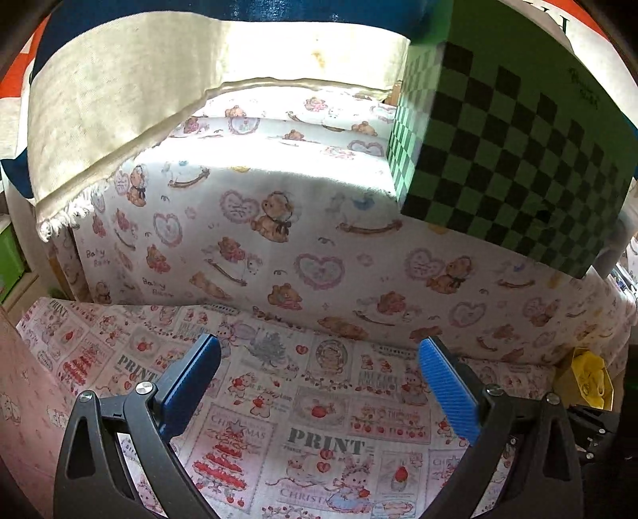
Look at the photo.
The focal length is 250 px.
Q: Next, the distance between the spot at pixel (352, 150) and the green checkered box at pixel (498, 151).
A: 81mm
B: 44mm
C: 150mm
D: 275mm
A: C
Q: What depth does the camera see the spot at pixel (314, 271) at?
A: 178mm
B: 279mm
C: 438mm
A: A
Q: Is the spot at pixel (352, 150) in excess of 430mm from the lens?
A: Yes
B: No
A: B
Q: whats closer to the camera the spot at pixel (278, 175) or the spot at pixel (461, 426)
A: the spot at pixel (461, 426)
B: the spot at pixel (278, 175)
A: A
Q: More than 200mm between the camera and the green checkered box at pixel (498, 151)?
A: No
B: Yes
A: A
